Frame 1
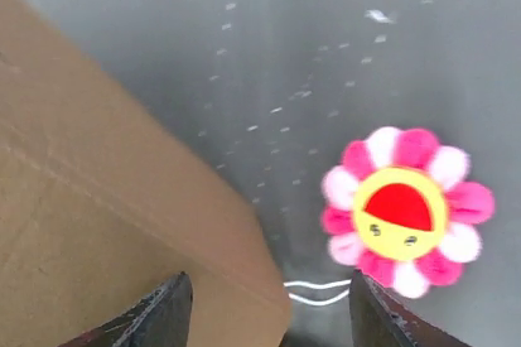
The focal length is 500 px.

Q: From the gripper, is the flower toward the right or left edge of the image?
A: right
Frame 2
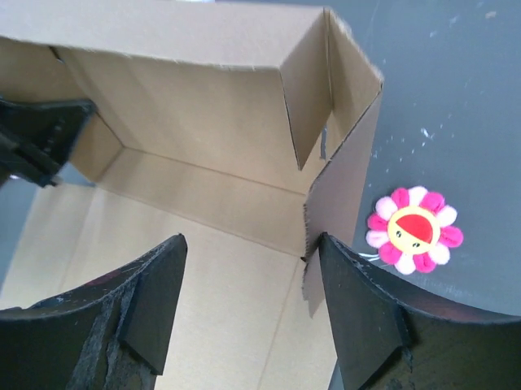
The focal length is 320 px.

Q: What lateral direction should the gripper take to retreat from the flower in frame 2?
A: left
